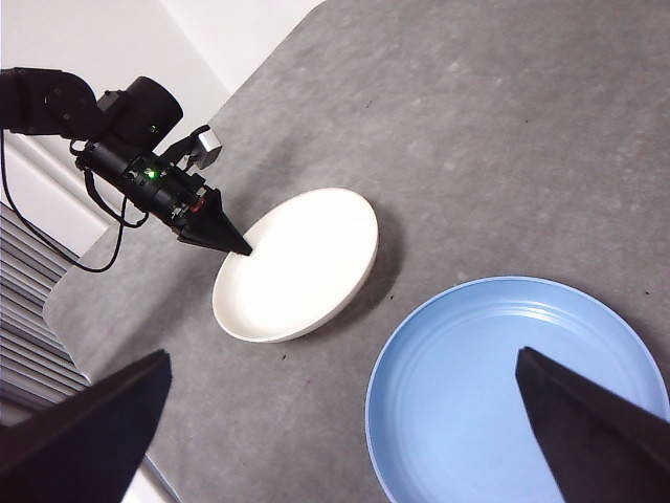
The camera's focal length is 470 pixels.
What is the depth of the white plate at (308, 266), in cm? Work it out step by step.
Actual size ≈ 18.8 cm
Edge pixels: (231, 333), (364, 200)
Apparent size = √((364 − 231)² + (333 − 200)²) = 188 px
Depth = focal length × actual size ÷ apparent size = 470 × 18.8 ÷ 188 = 47.0 cm
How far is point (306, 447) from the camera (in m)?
0.40
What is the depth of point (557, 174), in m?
0.44
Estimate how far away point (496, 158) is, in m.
0.49
